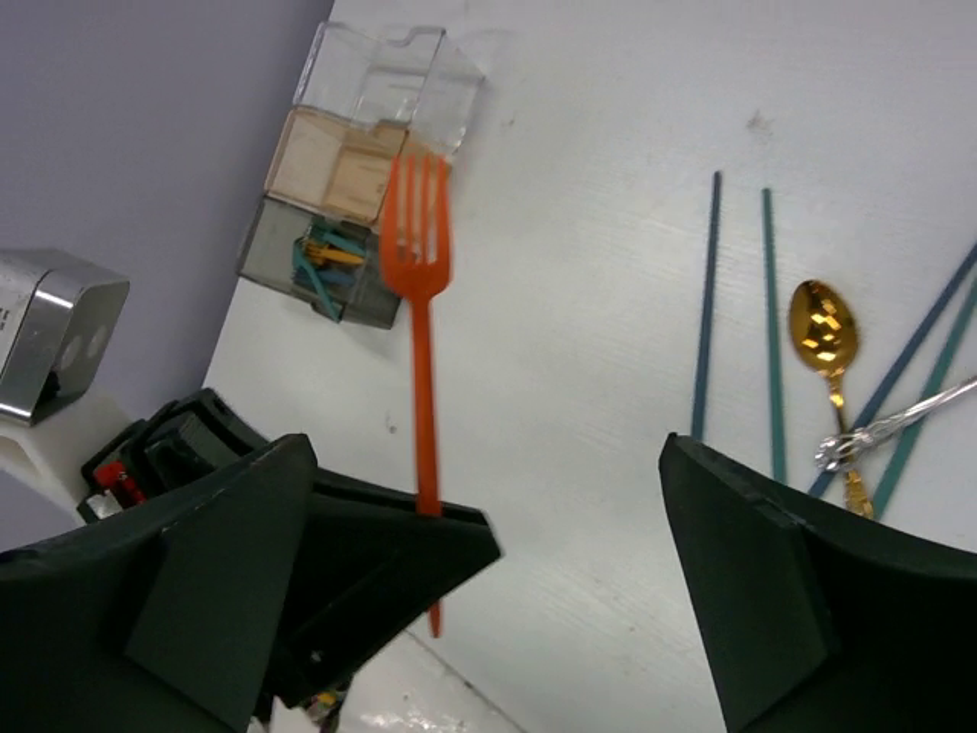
For an observer way out past the orange fork at (415,263) and the silver spoon at (840,451), facing the camera, which would be the background object, the silver spoon at (840,451) or the orange fork at (415,263)?
the orange fork

If the image is revealed gradually from the bottom up, which of the silver spoon at (840,451) or the orange fork at (415,263) appears first?
the silver spoon

If someone named the wrong side of the orange fork at (415,263) for the silver spoon at (840,451) from the camera's view, which side would the error say: left or right?
left

With x growing to the right, is centre_x minus the silver spoon at (840,451)'s x greater than zero?
no

Stretching a string straight from the camera to each, which of the silver spoon at (840,451) or the orange fork at (415,263) needs more string?
the silver spoon

